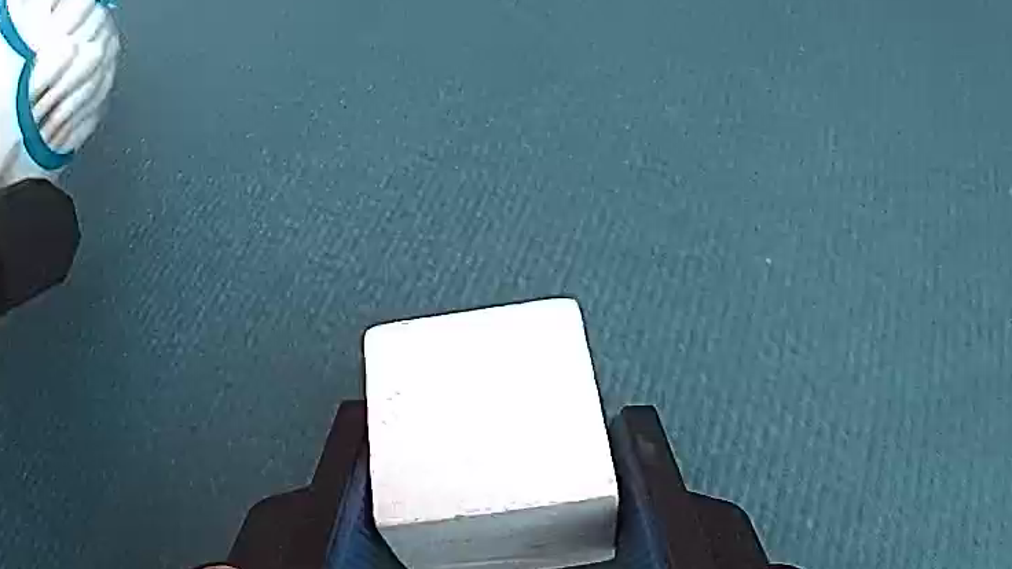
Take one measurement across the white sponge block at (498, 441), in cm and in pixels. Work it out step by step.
True size ≈ 3.0 cm
Endpoints: (370, 460), (605, 426)
Apparent size = √((605 − 370)² + (460 − 426)²) = 237 px
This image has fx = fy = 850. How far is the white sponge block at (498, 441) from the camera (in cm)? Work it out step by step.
Depth = focal length × true size ÷ apparent size = 850 × 3.0 ÷ 237 = 10.8 cm
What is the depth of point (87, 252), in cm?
17.7
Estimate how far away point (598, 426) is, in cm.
10.1
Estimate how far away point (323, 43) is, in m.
0.211
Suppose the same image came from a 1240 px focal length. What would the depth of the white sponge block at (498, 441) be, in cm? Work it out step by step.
Depth = focal length × true size ÷ apparent size = 1240 × 3.0 ÷ 237 = 15.7 cm
